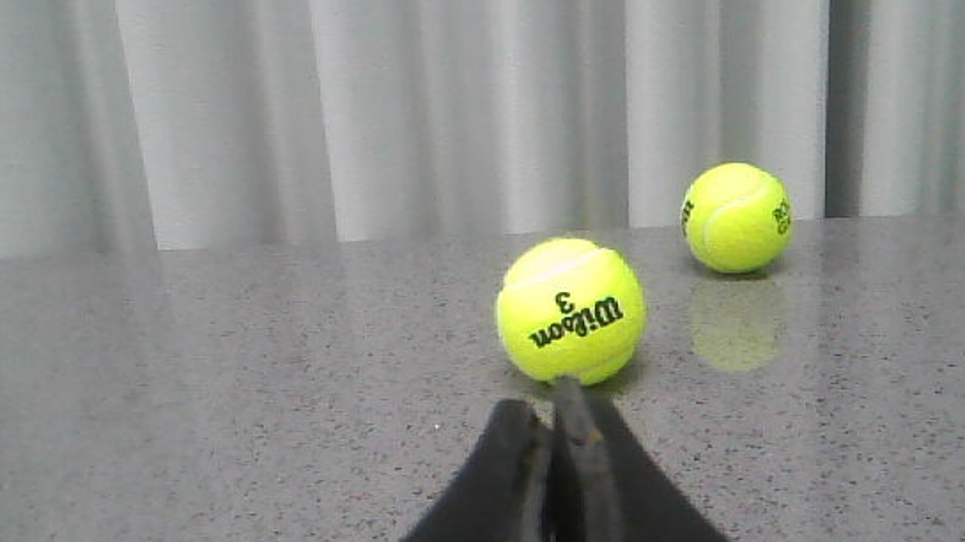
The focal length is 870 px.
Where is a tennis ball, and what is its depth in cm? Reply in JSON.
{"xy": [571, 310], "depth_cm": 37.0}
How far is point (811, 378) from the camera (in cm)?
39.5
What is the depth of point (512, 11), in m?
0.618
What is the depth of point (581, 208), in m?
0.685
